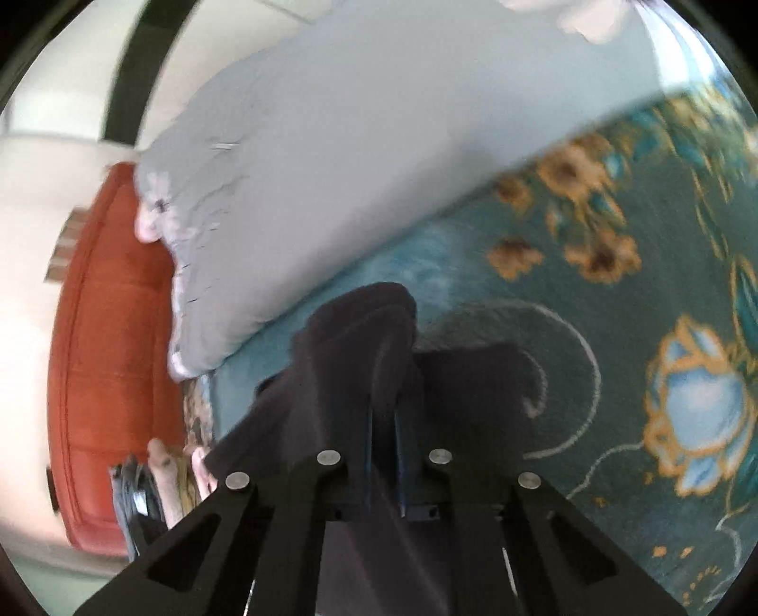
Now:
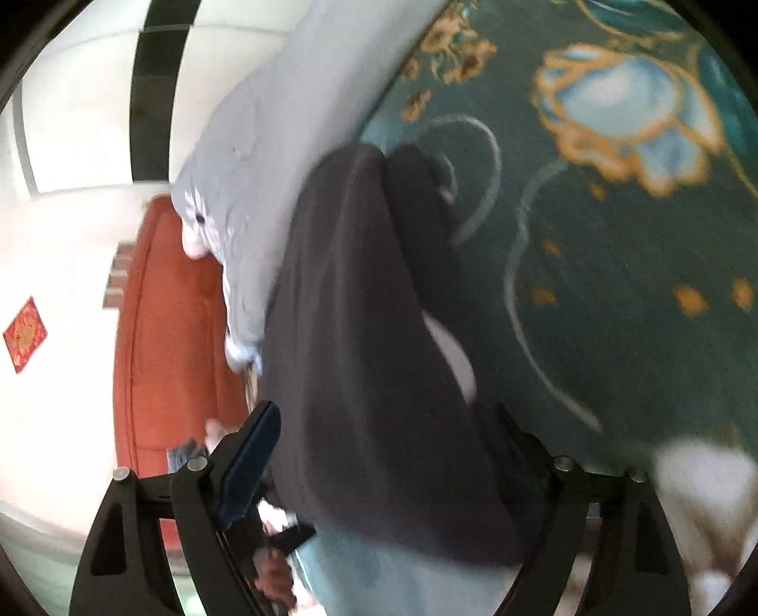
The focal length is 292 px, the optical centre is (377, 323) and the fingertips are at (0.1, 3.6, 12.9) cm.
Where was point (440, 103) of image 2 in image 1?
[551, 285]
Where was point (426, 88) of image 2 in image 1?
[535, 245]
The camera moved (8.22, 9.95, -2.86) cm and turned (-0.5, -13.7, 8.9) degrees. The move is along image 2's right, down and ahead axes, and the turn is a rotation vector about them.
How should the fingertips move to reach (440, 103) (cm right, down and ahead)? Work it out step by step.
Same point in image 1: (551, 285)
Lens distortion: significant, but it mostly cancels in the depth
Corrected for the turn = (551, 285) rotated by (0.5, 13.7, -8.9) degrees = (653, 237)
Disparity in x = 653 - 440 = 213 px
Pixels from centre = 653 - 377 = 276 px
Depth = (focal length * move right - pixels from centre * move ahead) / disparity = (292 * 8.22 - 276 * (-2.86)) / 213 = (2400.24 - (-789.36)) / 213 = 3189.6 / 213 = 15.0 cm
Right of the camera ≈ 4.2 cm
Down from the camera ≈ -14.7 cm
From the fingertips = (right, down, depth) - fingertips = (4.2, -14.7, 15.0) - (0.1, 3.6, 12.9) = (4.1, -18.3, 2.1) cm
If I closed now, would that point be between the fingertips? no
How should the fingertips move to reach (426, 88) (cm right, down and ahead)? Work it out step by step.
Same point in image 1: (535, 245)
Lens distortion: significant, but it mostly cancels in the depth
Corrected for the turn = (535, 245) rotated by (0.5, 13.7, -8.9) degrees = (623, 194)
Disparity in x = 623 - 426 = 197 px
Pixels from centre = 623 - 377 = 246 px
Depth = (focal length * move right - pixels from centre * move ahead) / disparity = (292 * 8.22 - 246 * (-2.86)) / 197 = (2400.24 - (-703.56)) / 197 = 3103.8 / 197 = 15.8 cm
Right of the camera ≈ 3.5 cm
Down from the camera ≈ -17.0 cm
From the fingertips = (right, down, depth) - fingertips = (3.5, -17.0, 15.8) - (0.1, 3.6, 12.9) = (3.4, -20.6, 2.9) cm
If I closed now, would that point be between the fingertips? no
